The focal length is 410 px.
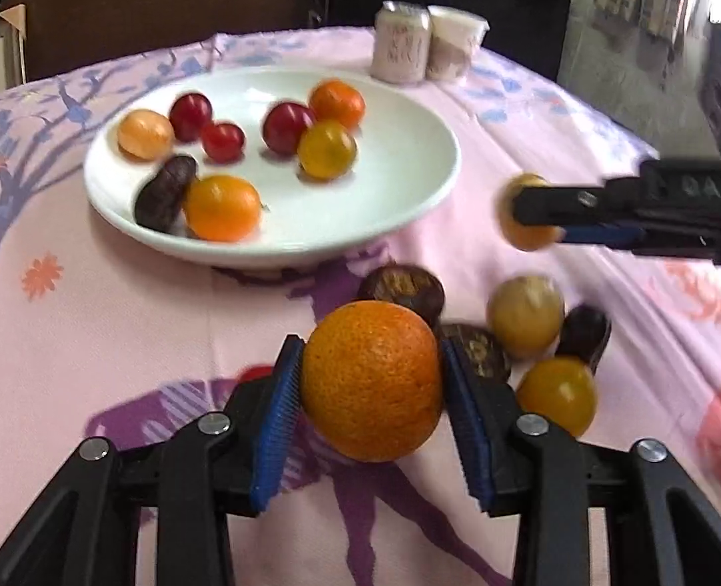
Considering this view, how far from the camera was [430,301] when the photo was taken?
0.19 meters

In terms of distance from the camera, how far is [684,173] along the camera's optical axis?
3.91 inches

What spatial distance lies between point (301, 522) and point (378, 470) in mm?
37

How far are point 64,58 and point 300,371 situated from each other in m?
1.16

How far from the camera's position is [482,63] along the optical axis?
495mm

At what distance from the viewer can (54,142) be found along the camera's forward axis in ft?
0.91

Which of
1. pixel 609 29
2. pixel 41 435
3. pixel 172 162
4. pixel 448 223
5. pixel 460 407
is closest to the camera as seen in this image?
pixel 460 407

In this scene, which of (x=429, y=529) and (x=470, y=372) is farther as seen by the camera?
(x=429, y=529)

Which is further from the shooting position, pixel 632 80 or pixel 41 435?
pixel 632 80

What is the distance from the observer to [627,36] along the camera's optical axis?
105.2 centimetres

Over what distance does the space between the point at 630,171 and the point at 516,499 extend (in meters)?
0.38

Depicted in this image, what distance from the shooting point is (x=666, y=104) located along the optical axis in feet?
3.43

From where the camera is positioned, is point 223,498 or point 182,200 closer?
point 223,498

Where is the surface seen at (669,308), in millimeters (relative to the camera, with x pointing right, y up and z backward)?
(204, -17, -217)

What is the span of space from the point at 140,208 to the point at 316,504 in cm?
16.0

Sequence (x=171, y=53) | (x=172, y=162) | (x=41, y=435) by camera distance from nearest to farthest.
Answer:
(x=41, y=435) < (x=172, y=162) < (x=171, y=53)

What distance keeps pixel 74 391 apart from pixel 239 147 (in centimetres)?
18.9

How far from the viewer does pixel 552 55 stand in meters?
1.26

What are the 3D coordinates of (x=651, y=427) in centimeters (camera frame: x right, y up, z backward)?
(14.5, -7.3, -16.2)

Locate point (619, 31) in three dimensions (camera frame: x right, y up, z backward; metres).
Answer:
(0.973, 0.945, -1.071)

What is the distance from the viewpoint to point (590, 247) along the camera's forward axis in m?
0.25

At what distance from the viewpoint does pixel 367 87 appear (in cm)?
32.8

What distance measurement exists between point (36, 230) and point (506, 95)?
483 mm
